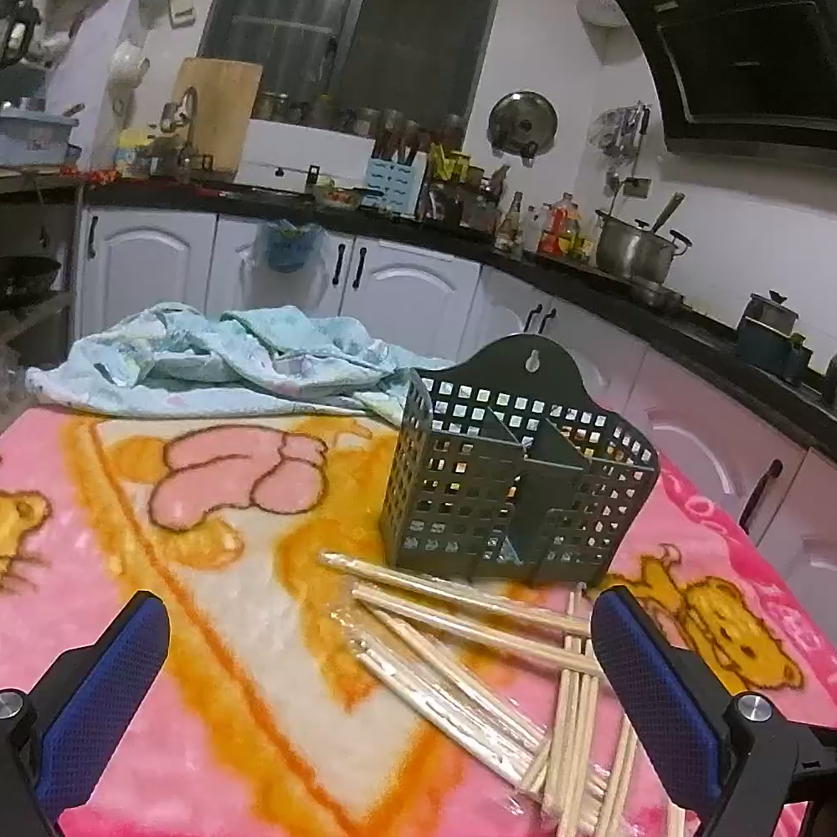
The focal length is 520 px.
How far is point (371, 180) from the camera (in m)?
1.788
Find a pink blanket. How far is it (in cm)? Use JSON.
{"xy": [281, 827], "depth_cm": 17.1}
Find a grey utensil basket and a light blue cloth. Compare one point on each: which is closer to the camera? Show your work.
Grey utensil basket: pixel (514, 480), depth ≈ 30.8 cm
Light blue cloth: pixel (165, 362), depth ≈ 48.6 cm
Compare the depths: 30.8 < 48.6
Answer: grey utensil basket
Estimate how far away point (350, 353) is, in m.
0.577
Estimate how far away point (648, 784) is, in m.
0.210
